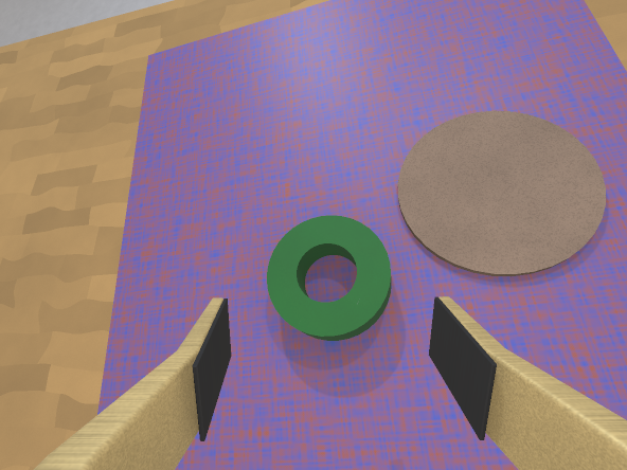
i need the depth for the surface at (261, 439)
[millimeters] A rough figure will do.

179 millimetres

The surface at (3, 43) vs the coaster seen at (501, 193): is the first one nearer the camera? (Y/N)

N

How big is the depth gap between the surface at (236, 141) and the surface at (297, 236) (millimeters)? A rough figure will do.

62 millimetres

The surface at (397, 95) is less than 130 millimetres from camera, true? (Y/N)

N

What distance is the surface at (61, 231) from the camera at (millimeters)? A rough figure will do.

264 millimetres

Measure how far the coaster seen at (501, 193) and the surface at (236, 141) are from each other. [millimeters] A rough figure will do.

176 millimetres

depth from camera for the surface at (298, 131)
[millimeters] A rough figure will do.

250 millimetres

